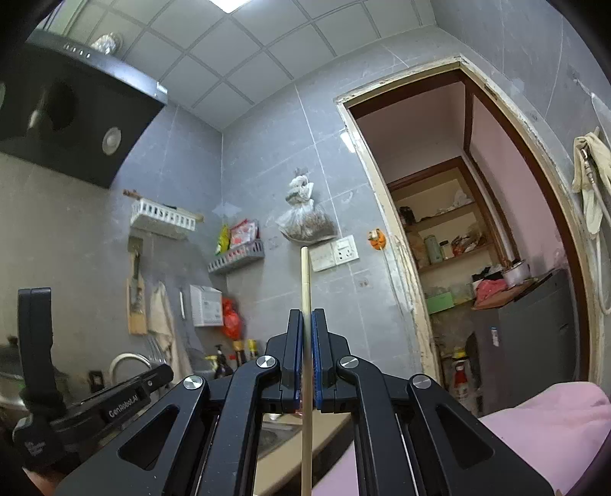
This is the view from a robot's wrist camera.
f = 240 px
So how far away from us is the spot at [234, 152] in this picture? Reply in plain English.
4.1 feet.
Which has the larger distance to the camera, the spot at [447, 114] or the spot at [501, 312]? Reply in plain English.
I think the spot at [447, 114].
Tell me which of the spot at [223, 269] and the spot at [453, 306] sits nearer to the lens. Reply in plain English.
The closer one is the spot at [223, 269].
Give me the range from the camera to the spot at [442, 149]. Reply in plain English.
I'd estimate 5.8 feet.
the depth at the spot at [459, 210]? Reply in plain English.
The spot at [459, 210] sits about 5.6 feet away.
